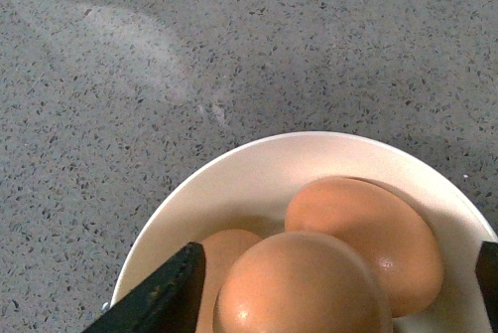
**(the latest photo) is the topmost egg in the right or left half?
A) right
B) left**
A

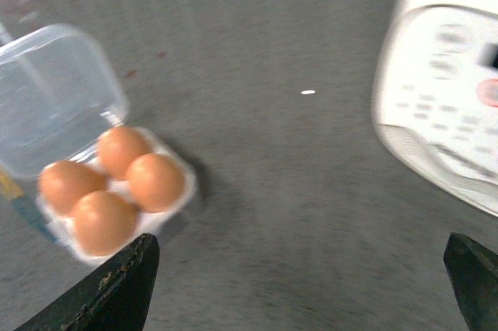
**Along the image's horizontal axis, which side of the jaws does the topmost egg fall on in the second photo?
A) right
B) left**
B

